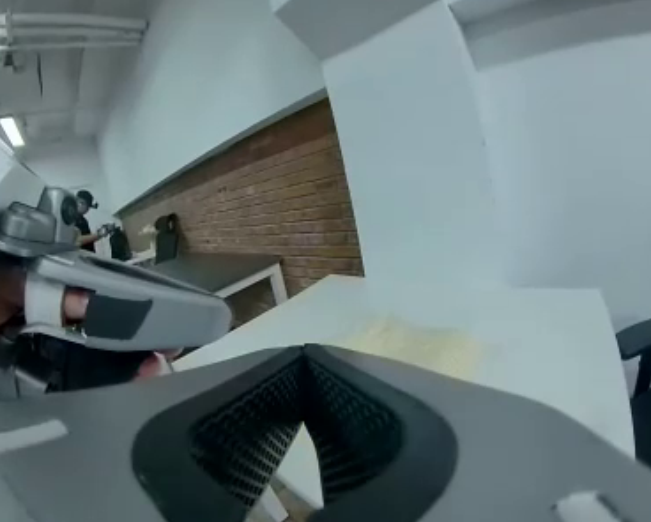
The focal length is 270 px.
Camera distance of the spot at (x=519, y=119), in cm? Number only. 59.2
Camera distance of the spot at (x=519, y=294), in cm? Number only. 56.3
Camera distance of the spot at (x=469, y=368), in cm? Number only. 39.0
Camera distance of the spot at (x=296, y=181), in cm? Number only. 119.1
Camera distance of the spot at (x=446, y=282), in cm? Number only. 71.9
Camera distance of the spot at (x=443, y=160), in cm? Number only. 60.7
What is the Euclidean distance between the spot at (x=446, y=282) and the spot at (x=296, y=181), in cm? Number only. 79.3
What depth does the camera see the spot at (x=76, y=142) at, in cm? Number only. 328.1
